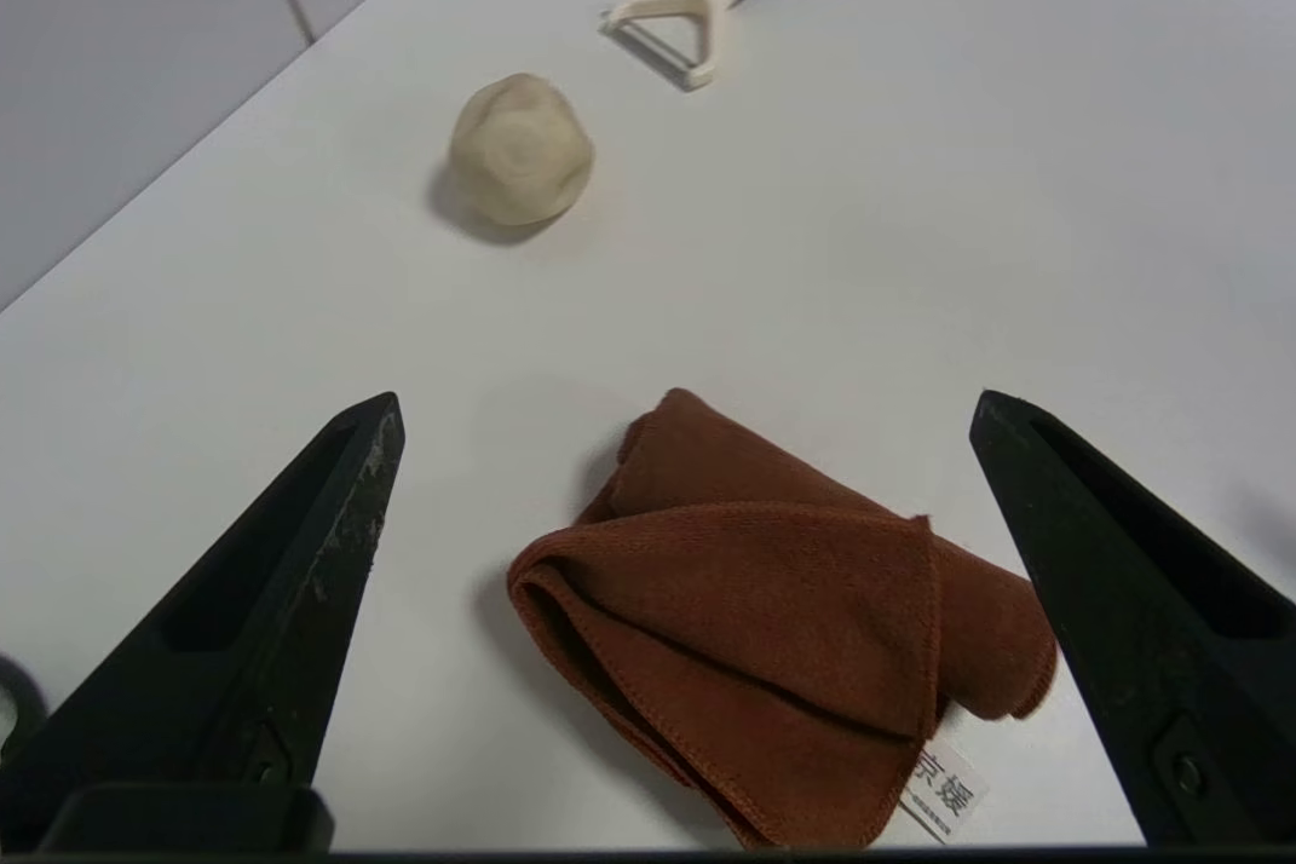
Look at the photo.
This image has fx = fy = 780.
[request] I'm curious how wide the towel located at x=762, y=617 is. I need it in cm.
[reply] 14.2 cm
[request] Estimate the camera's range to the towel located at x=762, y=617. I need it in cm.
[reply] 26.3 cm
